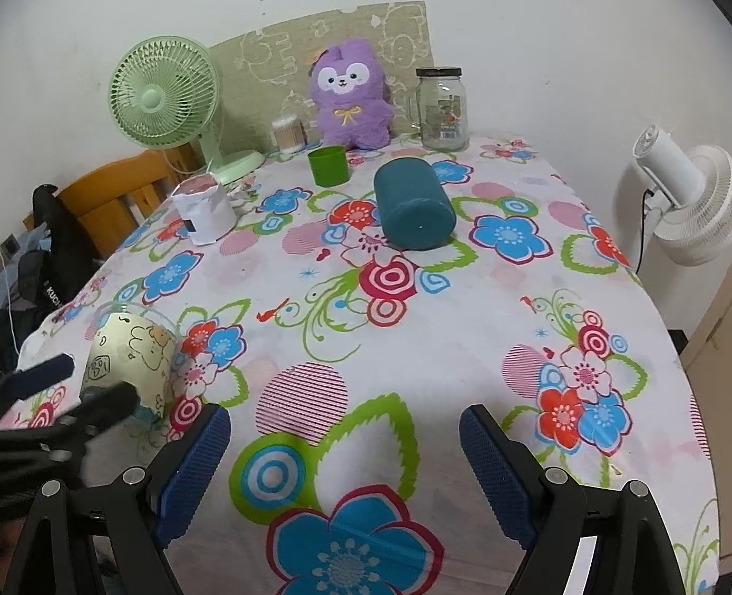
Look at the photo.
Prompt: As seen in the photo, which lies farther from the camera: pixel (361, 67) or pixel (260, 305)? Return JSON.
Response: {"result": "pixel (361, 67)"}

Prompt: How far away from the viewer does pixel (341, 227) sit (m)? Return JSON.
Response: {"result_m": 0.331}

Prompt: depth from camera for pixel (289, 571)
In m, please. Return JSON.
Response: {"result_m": 0.112}

